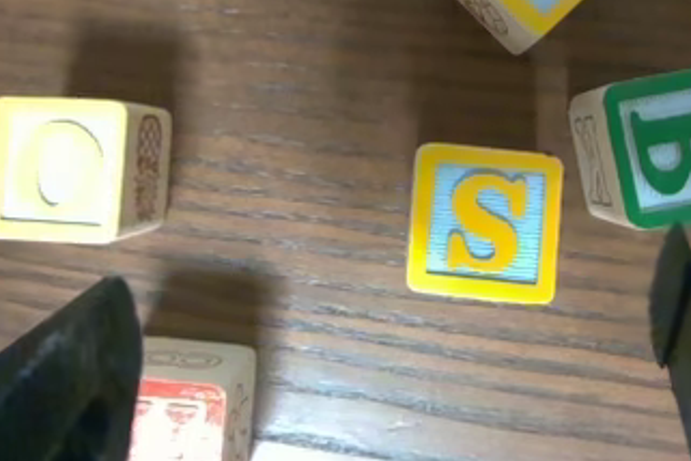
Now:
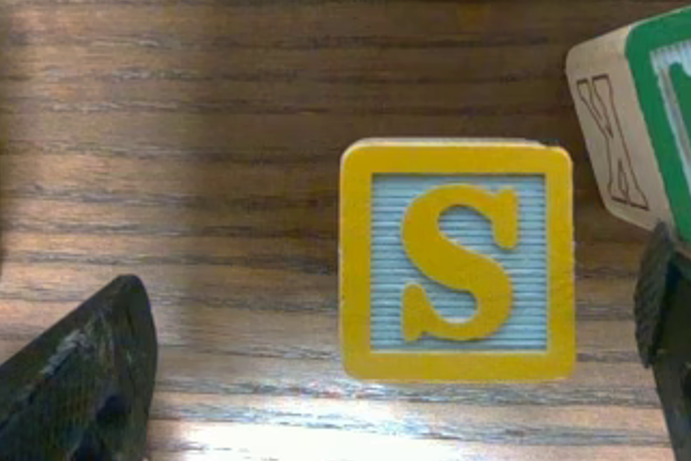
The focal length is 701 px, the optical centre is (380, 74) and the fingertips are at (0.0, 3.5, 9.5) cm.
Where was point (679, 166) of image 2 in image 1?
[631, 176]
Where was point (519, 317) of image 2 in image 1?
[522, 260]
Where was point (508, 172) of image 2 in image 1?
[522, 170]
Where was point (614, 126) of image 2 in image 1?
[595, 150]
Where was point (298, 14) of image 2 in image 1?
[388, 56]
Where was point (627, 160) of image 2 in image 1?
[601, 173]
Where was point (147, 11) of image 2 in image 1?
[284, 44]
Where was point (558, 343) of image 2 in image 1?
[545, 279]
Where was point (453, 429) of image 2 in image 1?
[469, 327]
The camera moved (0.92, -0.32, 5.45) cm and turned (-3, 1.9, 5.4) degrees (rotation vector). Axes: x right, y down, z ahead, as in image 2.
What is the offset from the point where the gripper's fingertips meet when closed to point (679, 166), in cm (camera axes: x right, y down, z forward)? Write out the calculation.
In image 1: (631, 176)
Lens distortion: small
Without the rotation = (631, 176) rotated by (3, -1.9, -5.4) degrees = (610, 115)
Parallax in x = 610 - 679 = -69 px
Pixels from centre = 610 - 380 = 230 px
Depth = (focal length · move right - pixels from centre · move ahead) / parallax = (701 · 0.92 - 230 · 5.45) / (-69) = (644.92 - 1253.5) / (-69) = -608.58 / (-69) = 8.8 cm
Right of the camera = (x - centre x) · depth / focal length = (679 - 380) · 8.8 / 701 = 3.8 cm
Down from the camera = (y - centre y) · depth / focal length = (166 - 74) · 8.8 / 701 = 1.2 cm
From the fingertips = (right, down, depth) - fingertips = (3.8, 1.2, 8.8) - (0.0, 3.5, 9.5) = (3.8, -2.3, -0.7) cm
Is that point where the fingertips would close? no
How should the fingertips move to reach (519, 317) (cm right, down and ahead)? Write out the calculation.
In image 1: (522, 260)
Lens distortion: small
Without the rotation = (522, 260) rotated by (3, -1.9, -5.4) degrees = (511, 207)
Parallax in y = 207 - 317 = -110 px
Pixels from centre = 207 - 74 = 133 px
Depth = (focal length · move down - pixels from centre · move ahead) / parallax = (701 · (-0.32) - 133 · 5.45) / (-110) = (-224.32 - 724.85) / (-110) = -949.17 / (-110) = 8.6 cm
Right of the camera = (x - centre x) · depth / focal length = (519 - 380) · 8.6 / 701 = 1.7 cm
Down from the camera = (y - centre y) · depth / focal length = (317 - 74) · 8.6 / 701 = 3.0 cm
From the fingertips = (right, down, depth) - fingertips = (1.7, 3.0, 8.6) - (0.0, 3.5, 9.5) = (1.7, -0.5, -0.9) cm
Is that point where the fingertips would close? yes
